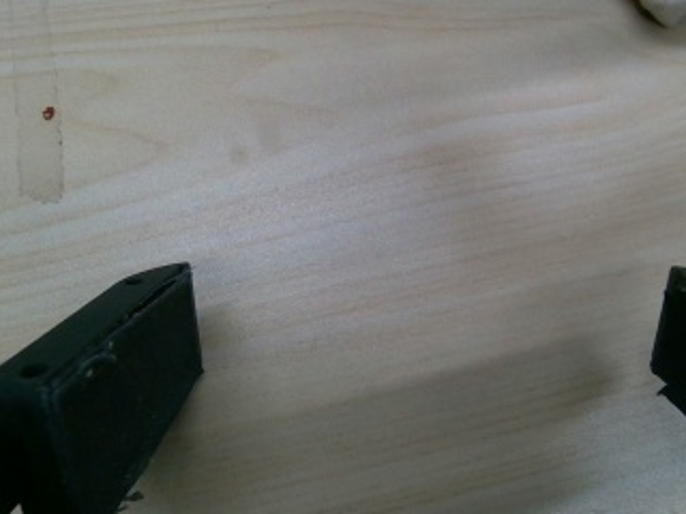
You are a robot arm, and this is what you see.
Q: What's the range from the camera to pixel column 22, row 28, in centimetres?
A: 12.5
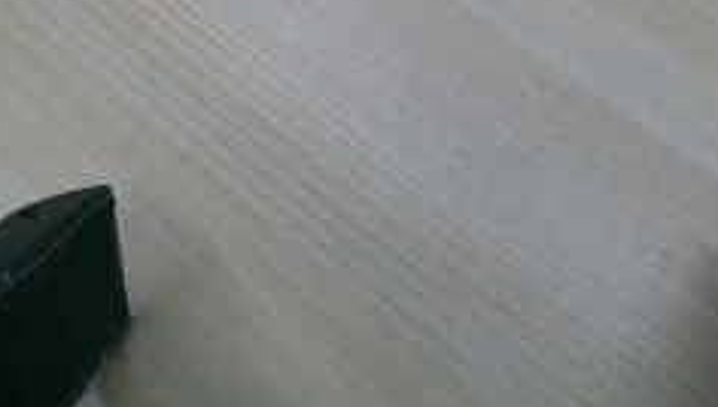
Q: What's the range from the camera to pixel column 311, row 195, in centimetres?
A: 10.8
